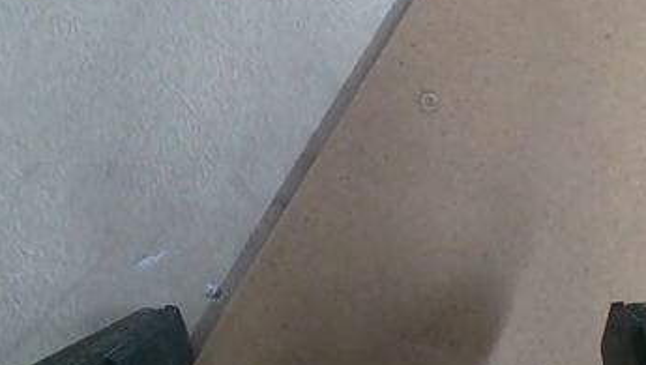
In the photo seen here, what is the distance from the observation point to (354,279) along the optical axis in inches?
6.51

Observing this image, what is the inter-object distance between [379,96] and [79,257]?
6.5cm

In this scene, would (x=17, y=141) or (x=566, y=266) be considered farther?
(x=566, y=266)

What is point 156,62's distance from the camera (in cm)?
15.8

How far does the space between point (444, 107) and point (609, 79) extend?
0.138 feet

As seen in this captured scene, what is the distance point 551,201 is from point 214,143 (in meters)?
0.07

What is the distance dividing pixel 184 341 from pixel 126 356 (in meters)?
0.03

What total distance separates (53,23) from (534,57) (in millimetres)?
98

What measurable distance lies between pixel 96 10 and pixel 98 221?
0.128 ft

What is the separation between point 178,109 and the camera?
0.522 ft

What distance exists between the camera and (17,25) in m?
0.15

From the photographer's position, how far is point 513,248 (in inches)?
6.83

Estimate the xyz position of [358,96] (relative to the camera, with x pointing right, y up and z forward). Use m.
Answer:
(0.008, 0.018, 0.167)

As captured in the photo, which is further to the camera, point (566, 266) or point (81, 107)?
point (566, 266)

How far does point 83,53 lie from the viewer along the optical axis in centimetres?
15.5

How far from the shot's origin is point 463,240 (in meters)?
0.17

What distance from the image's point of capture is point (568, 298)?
0.18 meters

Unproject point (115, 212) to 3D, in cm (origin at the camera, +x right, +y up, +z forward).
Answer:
(-3.8, -0.6, 15.6)

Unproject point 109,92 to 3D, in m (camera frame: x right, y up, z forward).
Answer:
(-0.039, 0.017, 0.156)

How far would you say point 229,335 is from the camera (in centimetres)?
16.0
